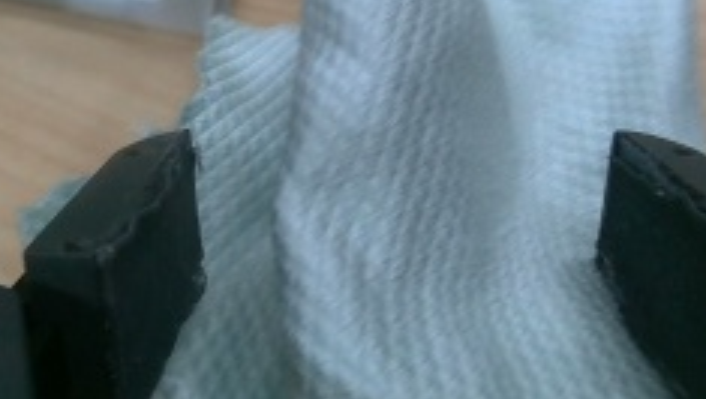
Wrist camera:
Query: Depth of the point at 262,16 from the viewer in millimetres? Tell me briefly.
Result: In camera coordinates, the point at 262,16 has a depth of 138 mm.
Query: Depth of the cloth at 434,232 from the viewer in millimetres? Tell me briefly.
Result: In camera coordinates, the cloth at 434,232 has a depth of 90 mm.
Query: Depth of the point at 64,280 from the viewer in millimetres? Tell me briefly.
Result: In camera coordinates, the point at 64,280 has a depth of 65 mm.
